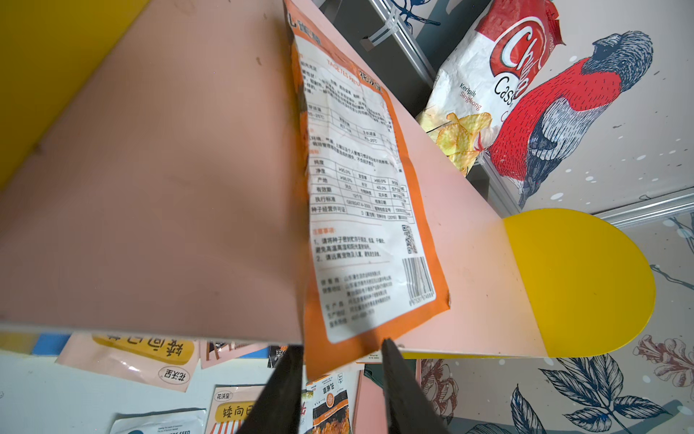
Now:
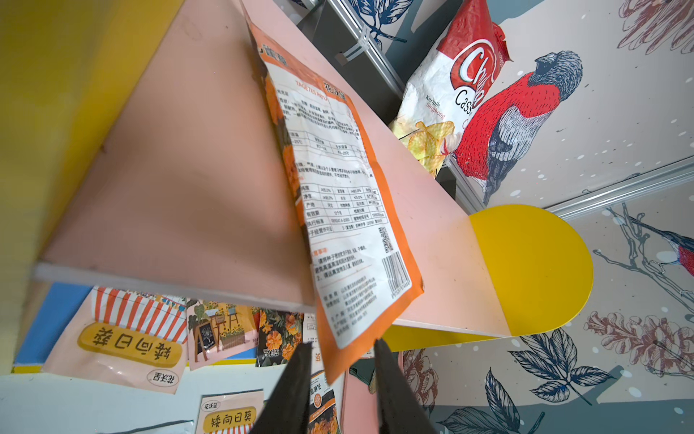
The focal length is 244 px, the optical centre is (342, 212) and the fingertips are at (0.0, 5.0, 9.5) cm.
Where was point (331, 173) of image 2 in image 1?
[353, 156]
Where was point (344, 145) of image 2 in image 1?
[373, 133]
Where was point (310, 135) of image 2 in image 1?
[335, 113]
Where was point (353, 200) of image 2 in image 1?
[375, 189]
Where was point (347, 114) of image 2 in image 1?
[381, 104]
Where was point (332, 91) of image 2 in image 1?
[367, 80]
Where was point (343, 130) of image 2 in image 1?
[374, 118]
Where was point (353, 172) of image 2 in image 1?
[379, 161]
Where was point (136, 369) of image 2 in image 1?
[148, 365]
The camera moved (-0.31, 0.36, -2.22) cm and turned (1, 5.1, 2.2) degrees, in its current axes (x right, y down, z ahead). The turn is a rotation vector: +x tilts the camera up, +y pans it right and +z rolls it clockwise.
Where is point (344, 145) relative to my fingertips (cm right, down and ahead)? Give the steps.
In image 1: (373, 133)
Lens distortion: small
Without the rotation = (373, 133) rotated by (-1, -5.1, -2.2) degrees = (348, 137)
Parallax in y = 137 - 145 = -8 px, too small to triangulate
Depth by eye ~ 15.8 cm
Right of the camera ~ 0.1 cm
Down from the camera ~ -4.0 cm
From the fingertips = (right, down, depth) - fingertips = (0.1, -4.0, 15.8) - (0.0, 5.0, 9.5) = (0.1, -9.0, 6.3) cm
Would the fingertips close on that exact spot? no
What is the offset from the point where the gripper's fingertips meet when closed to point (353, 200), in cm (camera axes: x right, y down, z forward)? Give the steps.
In image 1: (375, 189)
Lens distortion: small
Without the rotation = (375, 189) rotated by (-1, -5.1, -2.2) degrees = (352, 193)
Parallax in y = 193 - 200 = -7 px, too small to triangulate
Depth by eye ~ 14.4 cm
Right of the camera = (x - centre x) * depth / focal length = (353 - 342) * 14.4 / 244 = 0.6 cm
Down from the camera = (y - centre y) * depth / focal length = (200 - 212) * 14.4 / 244 = -0.7 cm
From the fingertips = (right, down, depth) - fingertips = (0.6, -0.7, 14.4) - (0.0, 5.0, 9.5) = (0.6, -5.7, 4.9) cm
Would the fingertips close on that exact spot? no
